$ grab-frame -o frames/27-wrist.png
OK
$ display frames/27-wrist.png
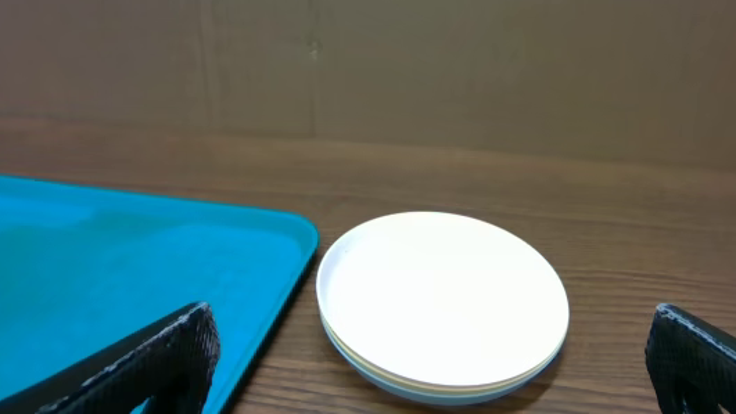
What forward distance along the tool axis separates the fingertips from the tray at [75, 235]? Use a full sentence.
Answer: The axial distance from the jaws to the tray at [75, 235] is 263 mm.
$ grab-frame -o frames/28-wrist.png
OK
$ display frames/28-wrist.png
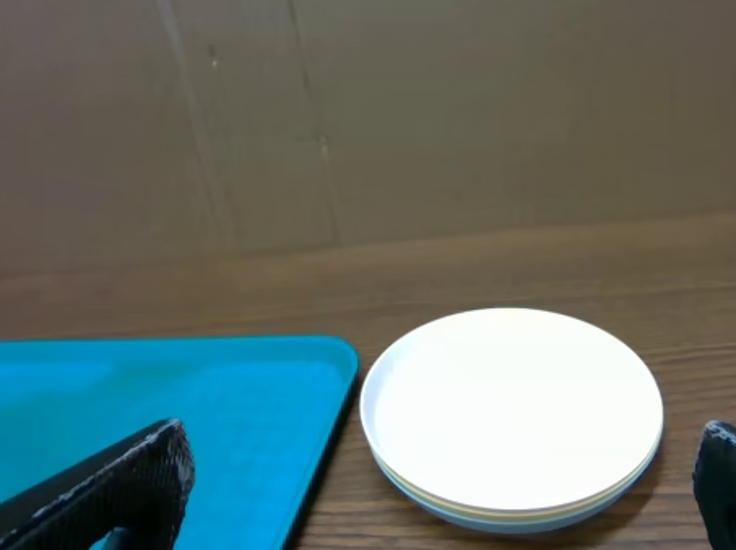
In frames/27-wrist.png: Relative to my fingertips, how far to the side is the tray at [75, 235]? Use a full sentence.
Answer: The lateral shift required before the jaws line up with the tray at [75, 235] is 321 mm to the left.
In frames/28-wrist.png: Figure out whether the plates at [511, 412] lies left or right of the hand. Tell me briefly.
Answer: The plates at [511, 412] are positioned to the gripper's right.
